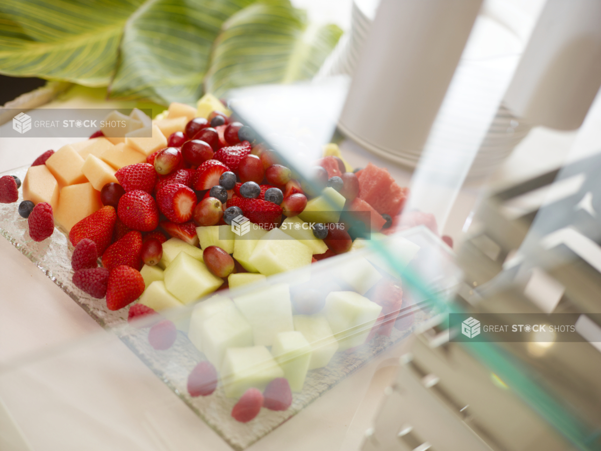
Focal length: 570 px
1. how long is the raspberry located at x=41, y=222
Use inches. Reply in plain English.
Tip to tip, the raspberry located at x=41, y=222 measures about 0.8 inches.
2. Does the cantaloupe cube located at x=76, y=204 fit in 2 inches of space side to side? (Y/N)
Y.
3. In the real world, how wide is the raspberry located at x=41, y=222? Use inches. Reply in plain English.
Side to side, the width of the raspberry located at x=41, y=222 is about 0.6 inches.
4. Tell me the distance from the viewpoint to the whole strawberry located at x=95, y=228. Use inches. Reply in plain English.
The whole strawberry located at x=95, y=228 is at a depth of 12.5 inches.
